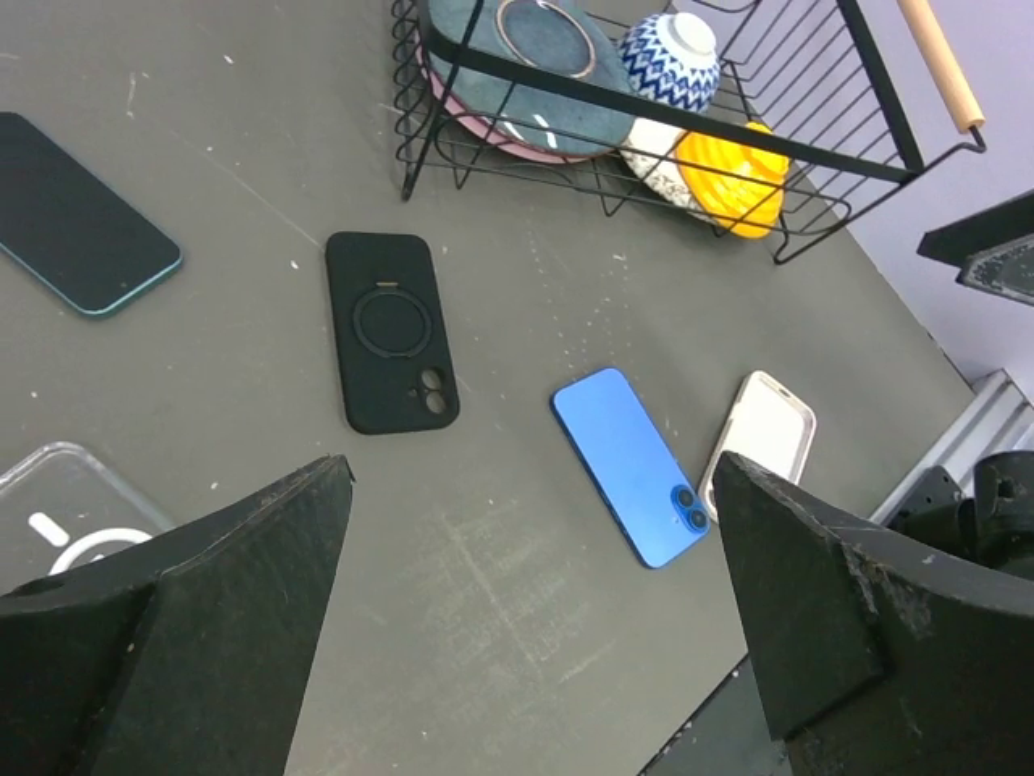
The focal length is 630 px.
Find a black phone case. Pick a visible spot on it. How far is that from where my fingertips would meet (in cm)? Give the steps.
Where the fingertips would meet: at (529, 470), depth ~ 14.9 cm
Black phone case: at (390, 324), depth ~ 43.4 cm
Ahead = object depth - fingertip depth = 43.4 - 14.9 = 28.5 cm
Right of the fingertips ~ -9.4 cm
Down from the fingertips ~ -6.4 cm
Straight-line distance = sqrt(ahead**2 + right**2 + down**2) = sqrt(28.5**2 + (-9.4)**2 + (-6.4)**2) = 30.7 cm
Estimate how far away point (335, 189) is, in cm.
47.3
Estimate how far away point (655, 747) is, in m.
0.400
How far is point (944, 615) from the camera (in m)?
0.066
